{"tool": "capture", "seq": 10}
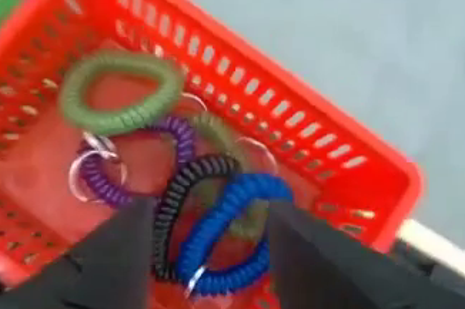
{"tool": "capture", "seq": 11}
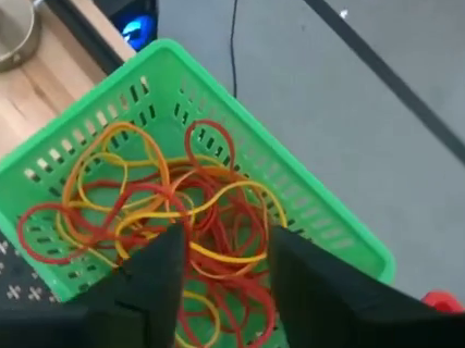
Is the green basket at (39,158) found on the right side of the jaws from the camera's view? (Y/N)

N

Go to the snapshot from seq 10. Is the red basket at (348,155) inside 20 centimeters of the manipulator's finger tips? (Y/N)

Y

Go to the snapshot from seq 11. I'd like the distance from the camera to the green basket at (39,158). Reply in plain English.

The distance from the camera to the green basket at (39,158) is 16 centimeters.

